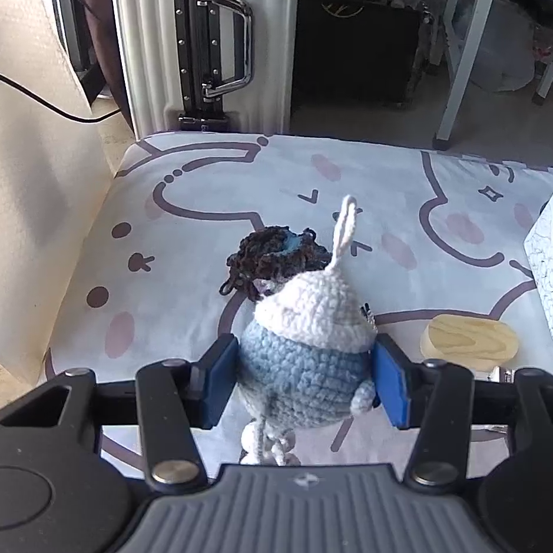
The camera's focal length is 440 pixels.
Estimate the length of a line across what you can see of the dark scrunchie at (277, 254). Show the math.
Actual size ≈ 9.7 cm
Opposite edges: (224, 281), (316, 235)
Size in the image = sqrt((316 - 224)^2 + (281 - 235)^2) = 103 px
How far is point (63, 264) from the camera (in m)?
0.412
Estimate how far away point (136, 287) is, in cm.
40.4
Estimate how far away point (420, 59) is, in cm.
85.9
